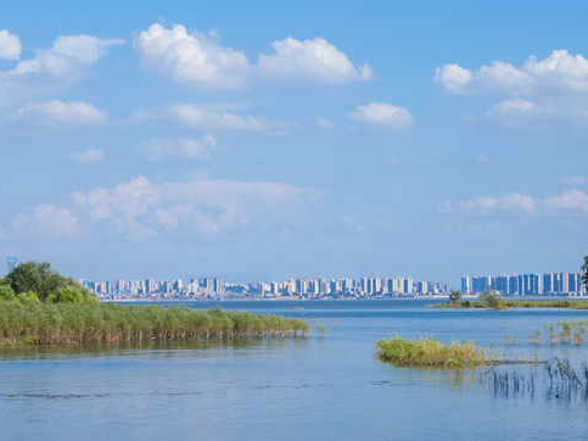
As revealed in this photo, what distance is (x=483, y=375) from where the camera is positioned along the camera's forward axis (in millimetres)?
51834

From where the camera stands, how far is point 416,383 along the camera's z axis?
50.3m

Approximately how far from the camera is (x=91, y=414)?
39610mm

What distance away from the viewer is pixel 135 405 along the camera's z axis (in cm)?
4276

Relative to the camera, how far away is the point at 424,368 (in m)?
59.4

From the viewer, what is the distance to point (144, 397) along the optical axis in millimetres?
45701

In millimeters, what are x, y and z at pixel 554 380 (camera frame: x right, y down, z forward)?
(14527, 8918, 48611)

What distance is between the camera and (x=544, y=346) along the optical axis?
76.1 meters

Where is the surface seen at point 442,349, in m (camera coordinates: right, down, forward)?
(10.30, 8.90, 61.10)

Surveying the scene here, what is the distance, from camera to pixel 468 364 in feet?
190

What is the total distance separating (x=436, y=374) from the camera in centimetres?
5482
